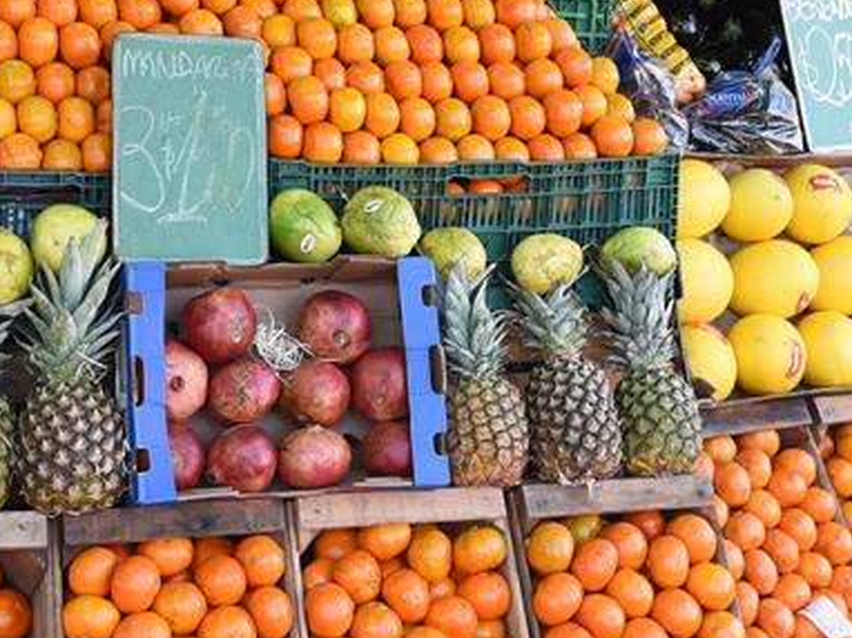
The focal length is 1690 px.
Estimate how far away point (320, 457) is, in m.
3.096
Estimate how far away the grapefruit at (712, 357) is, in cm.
376.2
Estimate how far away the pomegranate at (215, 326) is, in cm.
313.5
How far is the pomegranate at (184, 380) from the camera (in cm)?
307.3
